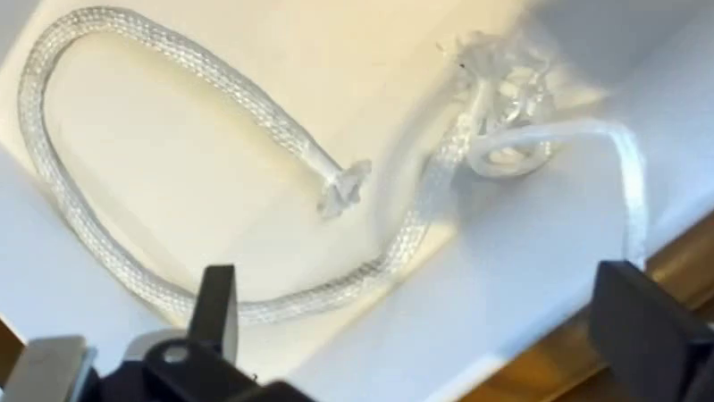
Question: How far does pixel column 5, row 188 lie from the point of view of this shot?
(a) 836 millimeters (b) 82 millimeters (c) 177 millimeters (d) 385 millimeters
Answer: d

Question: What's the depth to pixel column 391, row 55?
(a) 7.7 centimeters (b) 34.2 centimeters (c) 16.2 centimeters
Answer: b

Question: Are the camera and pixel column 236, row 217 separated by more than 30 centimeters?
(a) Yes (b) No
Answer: a

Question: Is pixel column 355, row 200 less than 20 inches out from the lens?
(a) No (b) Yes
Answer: b

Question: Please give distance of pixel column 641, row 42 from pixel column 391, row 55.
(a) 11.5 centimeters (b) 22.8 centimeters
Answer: a

